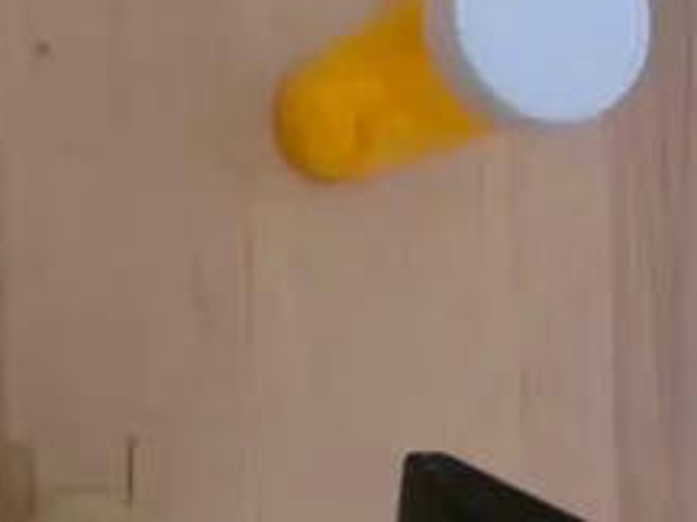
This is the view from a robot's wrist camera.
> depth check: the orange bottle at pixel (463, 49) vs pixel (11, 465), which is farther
pixel (11, 465)
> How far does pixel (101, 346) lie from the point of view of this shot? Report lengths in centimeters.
16.4
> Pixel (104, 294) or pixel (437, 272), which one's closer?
pixel (104, 294)
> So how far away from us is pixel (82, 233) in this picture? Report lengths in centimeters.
16.5
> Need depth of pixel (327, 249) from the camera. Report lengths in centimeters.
18.3
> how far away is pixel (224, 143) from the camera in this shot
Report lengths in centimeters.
17.7
